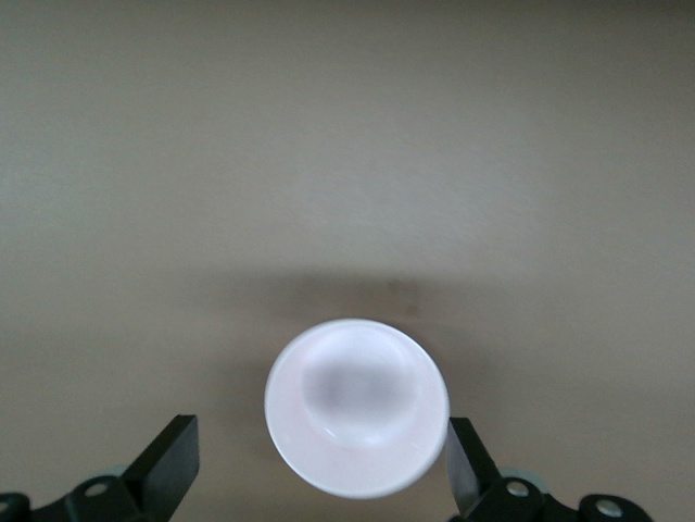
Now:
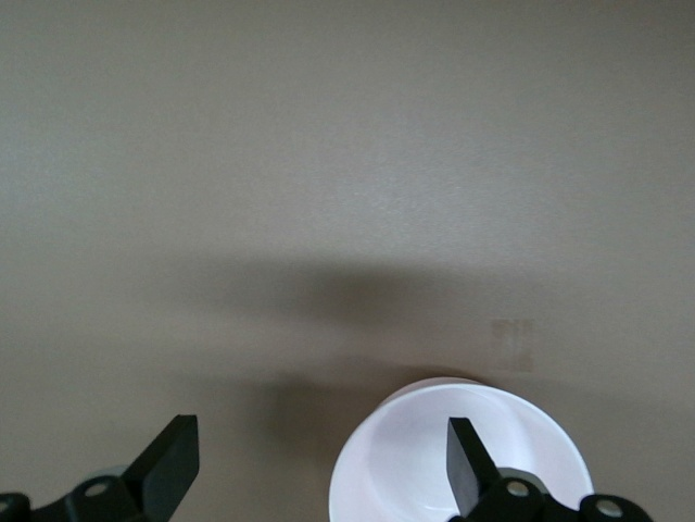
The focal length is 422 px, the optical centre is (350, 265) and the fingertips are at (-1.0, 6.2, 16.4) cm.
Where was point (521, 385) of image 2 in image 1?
[410, 327]
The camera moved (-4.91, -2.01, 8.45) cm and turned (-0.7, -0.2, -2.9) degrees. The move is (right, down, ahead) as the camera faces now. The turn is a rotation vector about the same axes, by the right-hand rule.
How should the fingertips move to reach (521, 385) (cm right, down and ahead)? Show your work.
In image 1: (410, 327)
Lens distortion: small
Corrected for the turn = (410, 327) rotated by (0.7, 0.2, 2.9) degrees = (408, 325)
Shift in x = 408 - 521 = -113 px
Pixels from centre = 408 - 350 = 58 px
Depth = (focal length · move right - pixels from centre · move ahead) / shift = (422 · (-4.91) - 58 · 8.45) / (-113) = (-2072.02 - 490.1) / (-113) = -2562.12 / (-113) = 22.7 cm
Right of the camera = (x - centre x) · depth / focal length = (521 - 350) · 22.7 / 422 = 9.2 cm
Down from the camera = (y - centre y) · depth / focal length = (385 - 265) · 22.7 / 422 = 6.5 cm
From the fingertips = (right, down, depth) - fingertips = (9.2, 6.5, 22.7) - (-1.0, 6.2, 16.4) = (10.2, 0.3, 6.3) cm
Would closing now pinch that exact spot? no
